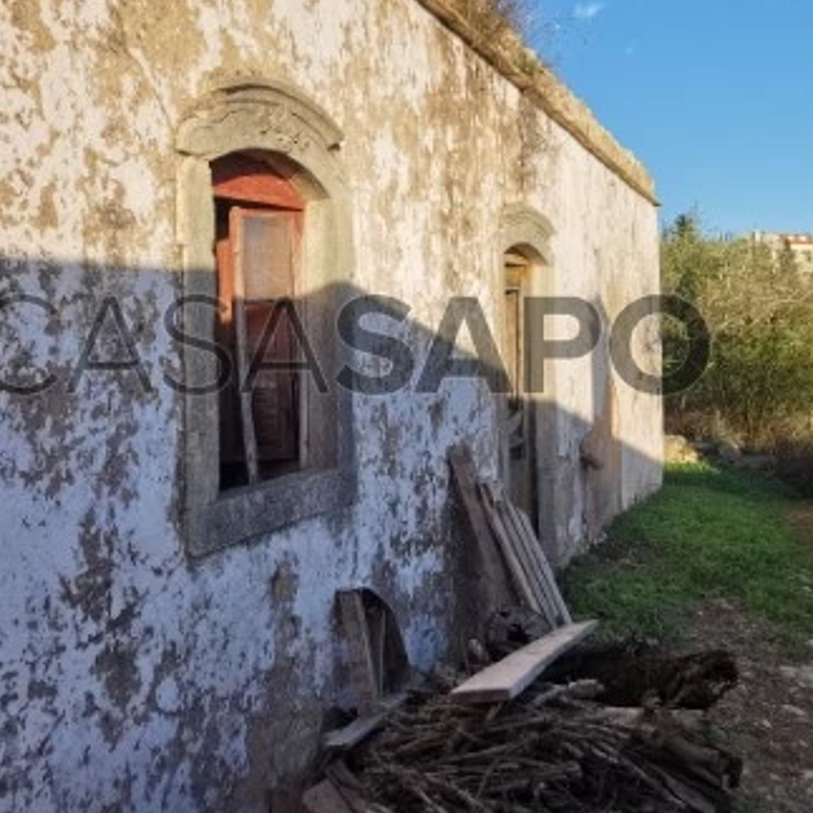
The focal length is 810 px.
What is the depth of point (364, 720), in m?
3.583
